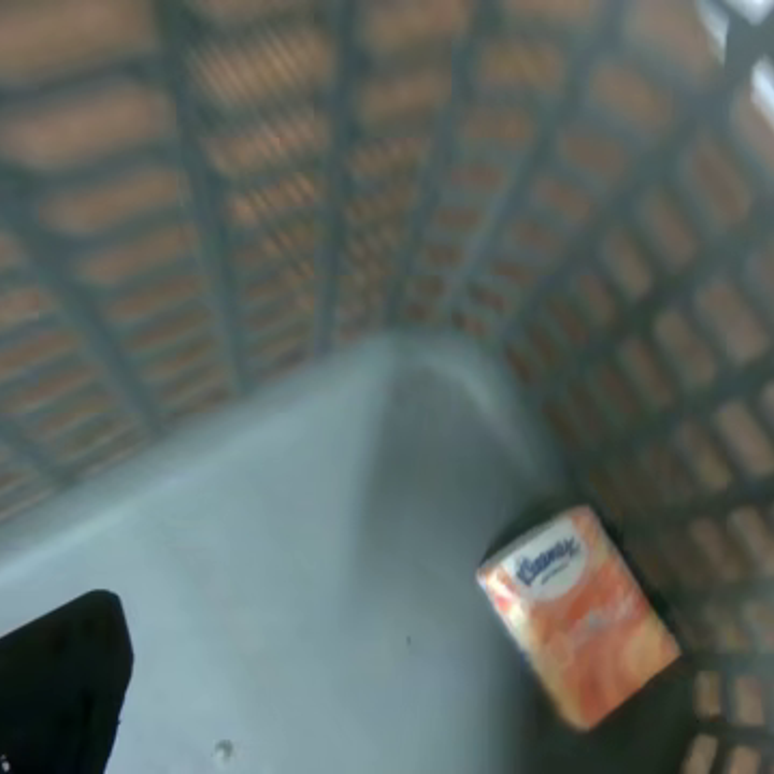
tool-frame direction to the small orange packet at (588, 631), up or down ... down
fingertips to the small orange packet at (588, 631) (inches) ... 8.1
